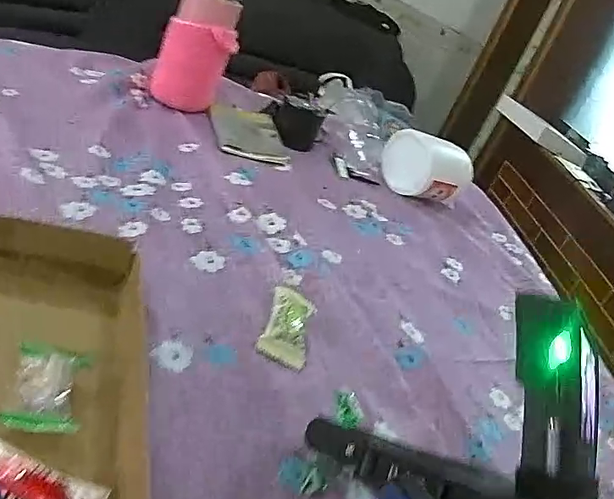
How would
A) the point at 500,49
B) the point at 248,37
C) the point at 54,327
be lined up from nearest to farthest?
the point at 54,327 < the point at 248,37 < the point at 500,49

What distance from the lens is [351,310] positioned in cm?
41.5

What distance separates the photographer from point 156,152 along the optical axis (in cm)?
48.6

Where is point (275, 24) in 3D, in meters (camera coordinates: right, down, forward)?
(-0.064, -0.681, 1.471)

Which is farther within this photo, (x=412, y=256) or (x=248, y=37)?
(x=248, y=37)

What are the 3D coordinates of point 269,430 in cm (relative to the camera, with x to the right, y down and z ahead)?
(-2.0, 10.3, 28.6)

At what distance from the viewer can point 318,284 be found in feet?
1.371

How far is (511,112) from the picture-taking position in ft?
4.855

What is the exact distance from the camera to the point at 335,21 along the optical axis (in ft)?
5.102

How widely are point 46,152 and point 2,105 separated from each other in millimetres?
100

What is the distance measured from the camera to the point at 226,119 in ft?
2.017

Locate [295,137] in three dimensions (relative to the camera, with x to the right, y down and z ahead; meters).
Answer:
(-0.011, -0.140, 0.644)

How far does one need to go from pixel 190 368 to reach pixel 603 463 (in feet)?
1.403

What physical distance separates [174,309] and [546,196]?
1.268 meters

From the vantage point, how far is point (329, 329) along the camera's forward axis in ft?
1.250

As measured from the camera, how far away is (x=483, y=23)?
1879 millimetres

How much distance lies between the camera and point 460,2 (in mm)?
1806

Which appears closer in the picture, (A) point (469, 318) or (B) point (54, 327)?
(B) point (54, 327)

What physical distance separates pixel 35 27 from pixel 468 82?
1.398 m

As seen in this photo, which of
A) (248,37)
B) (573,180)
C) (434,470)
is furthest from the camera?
(248,37)

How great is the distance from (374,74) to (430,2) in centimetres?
48.7

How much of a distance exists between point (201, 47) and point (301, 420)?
43.9cm

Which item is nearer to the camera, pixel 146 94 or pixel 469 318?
pixel 469 318
